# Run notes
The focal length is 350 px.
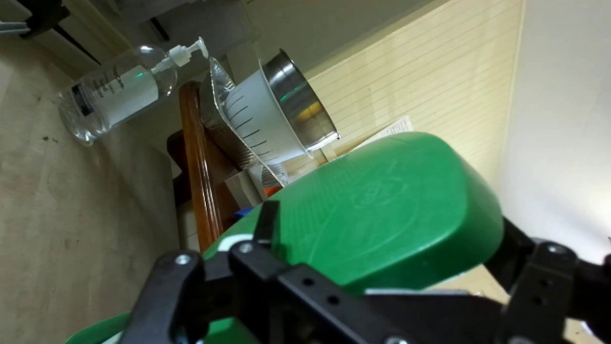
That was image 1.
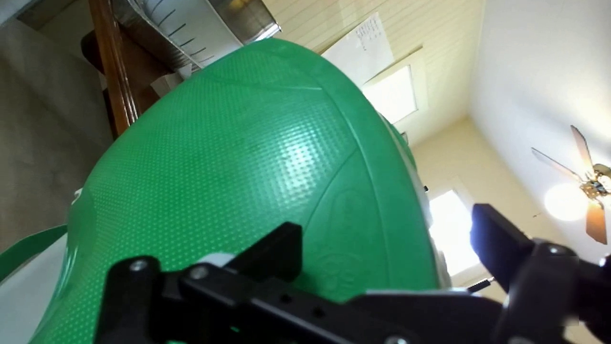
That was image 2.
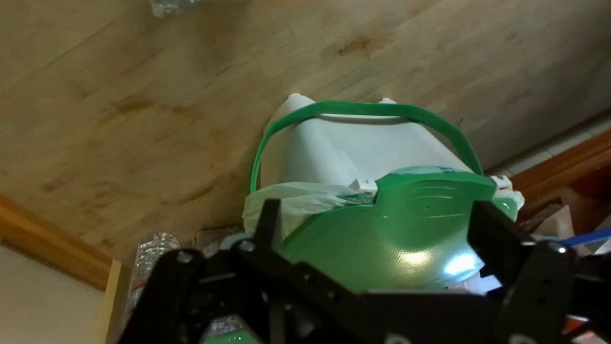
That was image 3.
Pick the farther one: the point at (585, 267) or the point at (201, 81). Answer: The point at (201, 81).
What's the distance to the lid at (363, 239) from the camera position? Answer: 0.29 metres.
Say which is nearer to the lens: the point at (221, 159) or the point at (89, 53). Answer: The point at (89, 53).
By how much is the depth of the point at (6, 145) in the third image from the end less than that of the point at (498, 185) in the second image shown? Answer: 3.58 metres.
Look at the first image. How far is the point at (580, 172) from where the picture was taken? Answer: 2.37 metres.
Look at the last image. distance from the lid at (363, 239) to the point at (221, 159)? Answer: 0.28 metres.
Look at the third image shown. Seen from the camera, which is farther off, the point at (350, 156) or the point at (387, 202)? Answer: The point at (350, 156).
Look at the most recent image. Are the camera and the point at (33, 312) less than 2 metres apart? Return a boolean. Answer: True
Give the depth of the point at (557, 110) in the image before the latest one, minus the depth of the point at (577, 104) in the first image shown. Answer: 0.43 metres.
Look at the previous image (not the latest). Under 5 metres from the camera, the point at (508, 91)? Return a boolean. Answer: True
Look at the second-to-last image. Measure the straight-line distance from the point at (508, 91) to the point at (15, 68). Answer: 3.40 metres.
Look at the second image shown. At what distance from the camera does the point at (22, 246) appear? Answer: 0.35 metres.
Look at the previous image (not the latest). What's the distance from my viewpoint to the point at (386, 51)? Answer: 2.76 metres.
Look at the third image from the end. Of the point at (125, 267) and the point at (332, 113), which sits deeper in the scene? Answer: The point at (332, 113).
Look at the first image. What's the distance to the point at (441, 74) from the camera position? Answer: 2.32 metres.
